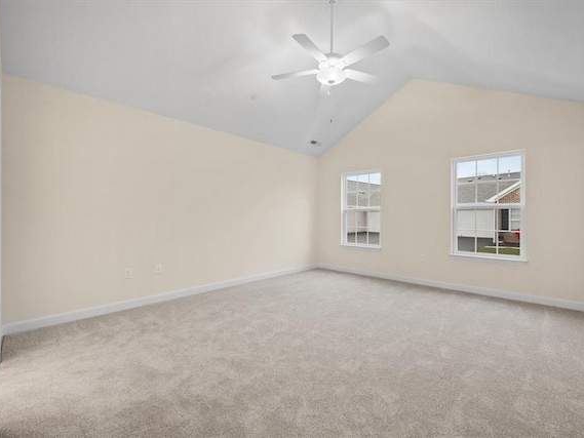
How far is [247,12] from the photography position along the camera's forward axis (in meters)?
2.96

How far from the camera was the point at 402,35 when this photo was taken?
342 centimetres

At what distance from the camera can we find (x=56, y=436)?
1663mm

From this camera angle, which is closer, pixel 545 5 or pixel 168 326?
pixel 545 5

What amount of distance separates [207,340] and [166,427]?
1167mm

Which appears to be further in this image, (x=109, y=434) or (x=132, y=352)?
(x=132, y=352)

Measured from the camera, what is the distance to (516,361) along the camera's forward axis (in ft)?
7.78

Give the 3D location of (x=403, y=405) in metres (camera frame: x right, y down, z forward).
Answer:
(0.68, 1.12, 1.85)

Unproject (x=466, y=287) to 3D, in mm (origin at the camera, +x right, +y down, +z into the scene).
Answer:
(2570, 1010, 4472)

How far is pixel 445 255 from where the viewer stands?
468cm

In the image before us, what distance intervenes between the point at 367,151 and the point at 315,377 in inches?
174

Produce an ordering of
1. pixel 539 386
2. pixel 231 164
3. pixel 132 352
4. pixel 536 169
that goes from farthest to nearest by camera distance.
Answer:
pixel 231 164 → pixel 536 169 → pixel 132 352 → pixel 539 386

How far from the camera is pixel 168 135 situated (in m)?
4.23

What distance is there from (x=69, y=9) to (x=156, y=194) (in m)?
2.03

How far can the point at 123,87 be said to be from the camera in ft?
11.7

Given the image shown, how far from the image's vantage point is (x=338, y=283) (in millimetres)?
5072

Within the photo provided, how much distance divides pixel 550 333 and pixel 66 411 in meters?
3.94

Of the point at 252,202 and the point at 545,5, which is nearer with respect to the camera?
the point at 545,5

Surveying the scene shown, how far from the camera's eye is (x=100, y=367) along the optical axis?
240cm

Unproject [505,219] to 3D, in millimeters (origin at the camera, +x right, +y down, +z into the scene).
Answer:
(2980, -1, 4215)

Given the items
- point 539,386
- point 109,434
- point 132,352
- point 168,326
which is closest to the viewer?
point 109,434

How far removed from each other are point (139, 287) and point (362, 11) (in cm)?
401

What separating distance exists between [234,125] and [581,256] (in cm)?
488
